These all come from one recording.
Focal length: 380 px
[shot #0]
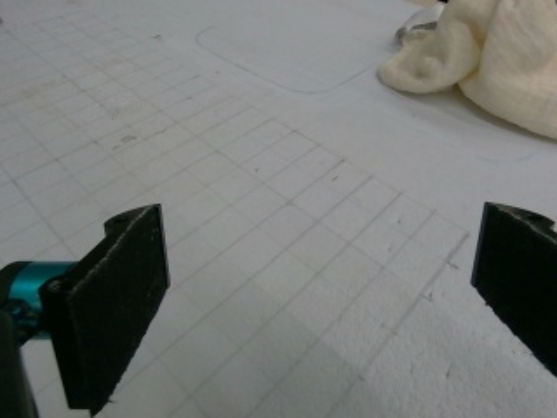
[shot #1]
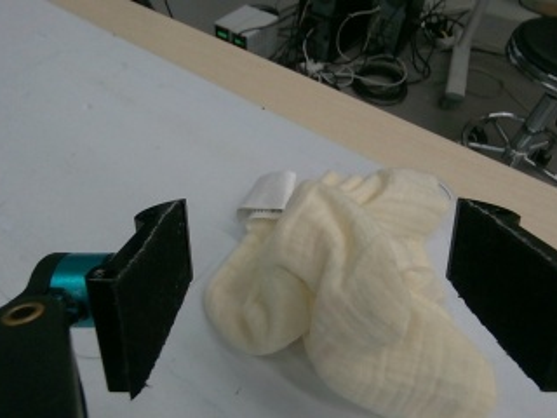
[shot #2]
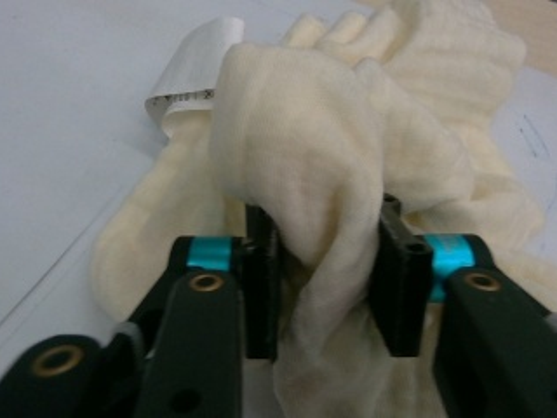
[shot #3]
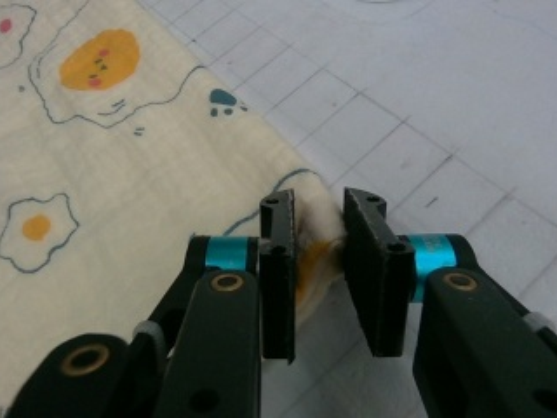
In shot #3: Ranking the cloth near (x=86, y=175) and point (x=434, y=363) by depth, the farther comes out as the cloth near (x=86, y=175).
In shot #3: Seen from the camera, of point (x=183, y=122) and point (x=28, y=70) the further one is point (x=28, y=70).
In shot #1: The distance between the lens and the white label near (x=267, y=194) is 24.0 centimetres.
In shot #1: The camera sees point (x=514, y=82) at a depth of 156.9 centimetres.
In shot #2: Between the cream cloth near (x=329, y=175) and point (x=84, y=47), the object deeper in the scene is point (x=84, y=47).
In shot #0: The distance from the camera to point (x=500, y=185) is 21.0 centimetres.
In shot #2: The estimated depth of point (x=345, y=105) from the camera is 8.1 centimetres.
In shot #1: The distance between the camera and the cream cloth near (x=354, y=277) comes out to 15.9 centimetres.
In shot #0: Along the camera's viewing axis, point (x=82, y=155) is 21.8 centimetres out.
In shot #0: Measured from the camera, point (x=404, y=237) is 18.3 centimetres away.
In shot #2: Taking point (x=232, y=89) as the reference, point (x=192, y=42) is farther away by 3.9 centimetres.
